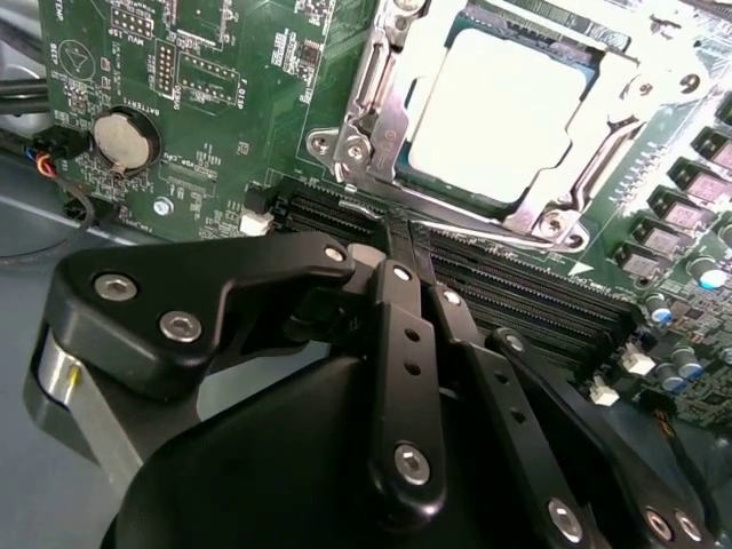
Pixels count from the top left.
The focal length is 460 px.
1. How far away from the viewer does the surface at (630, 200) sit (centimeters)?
14.7 centimeters
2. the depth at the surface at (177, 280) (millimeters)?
80 millimeters
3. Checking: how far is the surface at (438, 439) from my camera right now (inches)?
2.7 inches
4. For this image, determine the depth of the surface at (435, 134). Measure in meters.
0.137 meters
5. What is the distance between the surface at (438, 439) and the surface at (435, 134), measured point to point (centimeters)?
9.6 centimeters
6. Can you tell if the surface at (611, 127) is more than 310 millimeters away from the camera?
No
